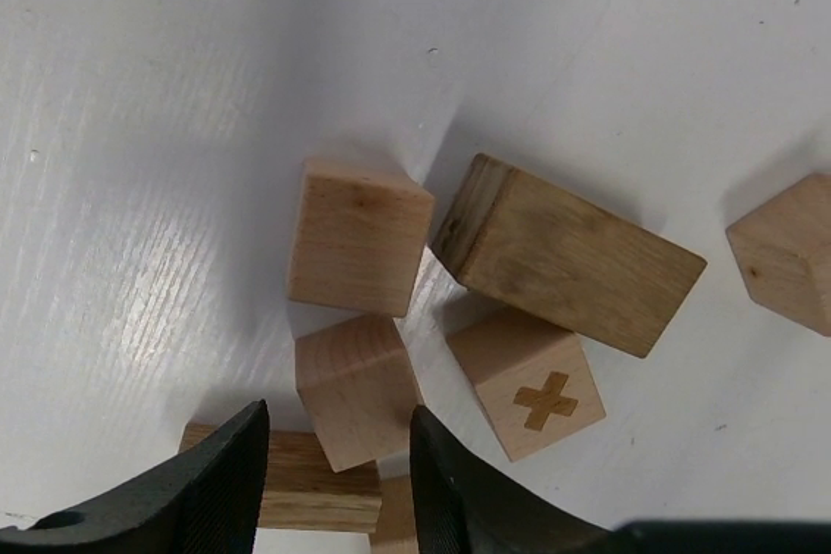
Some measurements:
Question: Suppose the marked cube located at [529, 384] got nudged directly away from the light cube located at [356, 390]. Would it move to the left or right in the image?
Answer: right

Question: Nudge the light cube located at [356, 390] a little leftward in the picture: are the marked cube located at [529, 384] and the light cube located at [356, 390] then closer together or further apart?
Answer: further apart

